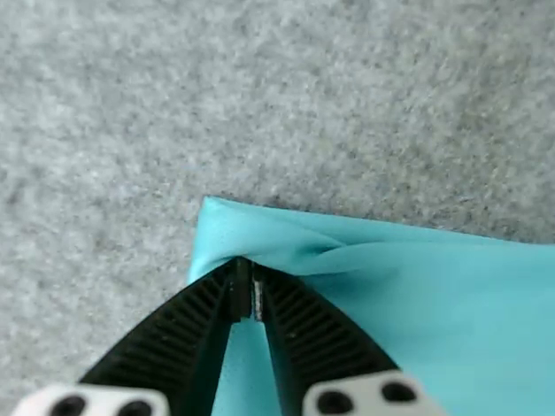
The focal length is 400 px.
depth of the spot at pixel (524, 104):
0.112 m.
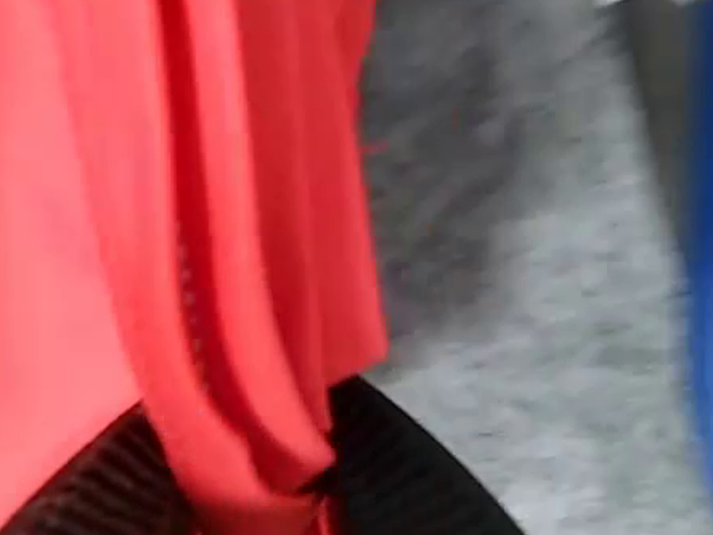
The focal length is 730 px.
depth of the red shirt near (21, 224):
0.137 m.
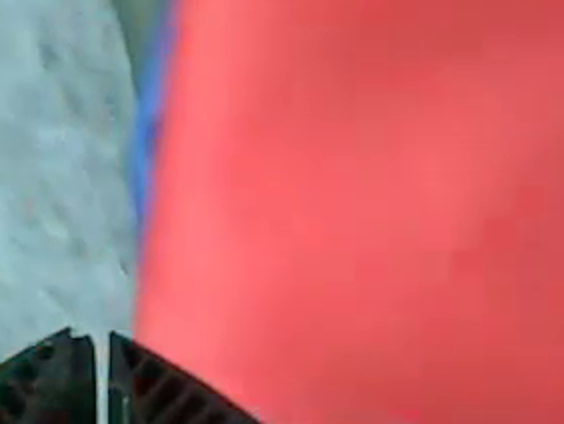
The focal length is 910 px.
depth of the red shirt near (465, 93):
0.190 m.
